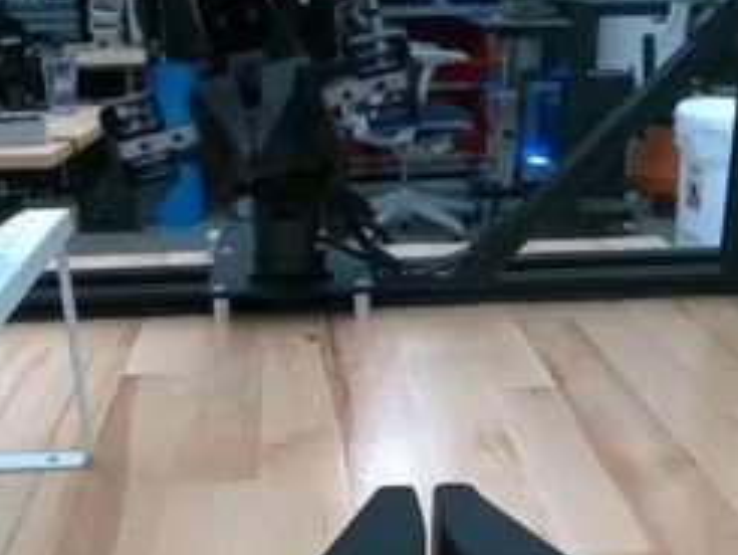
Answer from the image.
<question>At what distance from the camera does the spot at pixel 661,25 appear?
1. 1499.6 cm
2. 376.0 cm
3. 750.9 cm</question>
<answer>2</answer>
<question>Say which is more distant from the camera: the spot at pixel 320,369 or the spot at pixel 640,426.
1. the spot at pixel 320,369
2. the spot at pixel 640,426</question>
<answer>1</answer>
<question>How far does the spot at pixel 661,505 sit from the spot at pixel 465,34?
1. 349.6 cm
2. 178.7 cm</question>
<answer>1</answer>
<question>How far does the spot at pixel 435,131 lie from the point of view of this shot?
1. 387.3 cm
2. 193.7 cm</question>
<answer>1</answer>
